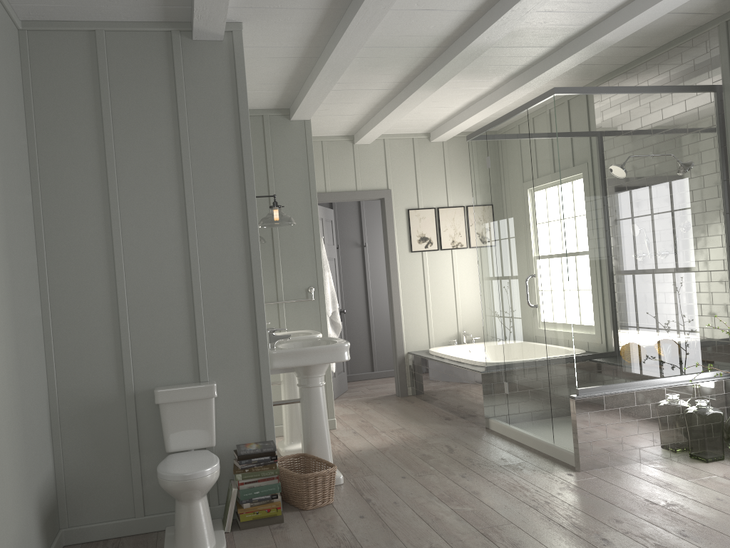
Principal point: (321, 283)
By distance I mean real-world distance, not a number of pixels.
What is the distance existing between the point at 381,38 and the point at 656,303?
2430 mm

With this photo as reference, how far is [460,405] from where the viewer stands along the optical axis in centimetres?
550

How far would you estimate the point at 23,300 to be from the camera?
2967 millimetres

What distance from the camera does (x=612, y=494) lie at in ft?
11.3

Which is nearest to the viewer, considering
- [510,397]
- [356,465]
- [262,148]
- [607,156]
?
[607,156]

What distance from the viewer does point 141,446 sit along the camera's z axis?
11.3 ft

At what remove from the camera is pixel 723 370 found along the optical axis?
4.11 metres

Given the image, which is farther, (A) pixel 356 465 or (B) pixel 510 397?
(B) pixel 510 397

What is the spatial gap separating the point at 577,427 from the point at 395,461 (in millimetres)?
1227

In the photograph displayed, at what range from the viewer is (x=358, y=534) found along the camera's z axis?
3.18 meters

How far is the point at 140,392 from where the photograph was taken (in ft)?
11.3

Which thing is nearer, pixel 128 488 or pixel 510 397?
pixel 128 488

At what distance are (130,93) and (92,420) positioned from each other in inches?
70.3

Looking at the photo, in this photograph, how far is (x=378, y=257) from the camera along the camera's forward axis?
8.01m

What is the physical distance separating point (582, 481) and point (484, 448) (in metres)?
0.91

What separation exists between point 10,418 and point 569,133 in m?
3.45

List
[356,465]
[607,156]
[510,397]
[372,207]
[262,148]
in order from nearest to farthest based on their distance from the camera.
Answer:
[607,156], [356,465], [510,397], [262,148], [372,207]

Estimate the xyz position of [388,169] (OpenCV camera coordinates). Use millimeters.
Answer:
(721, -1210, 6669)

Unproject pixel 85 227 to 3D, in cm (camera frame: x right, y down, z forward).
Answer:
(-127, -30, 338)

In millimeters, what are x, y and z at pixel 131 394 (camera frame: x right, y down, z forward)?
(-1026, 597, 3412)

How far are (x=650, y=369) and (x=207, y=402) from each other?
278 cm

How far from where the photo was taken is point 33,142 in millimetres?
3328

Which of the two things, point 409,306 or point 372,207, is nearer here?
point 409,306
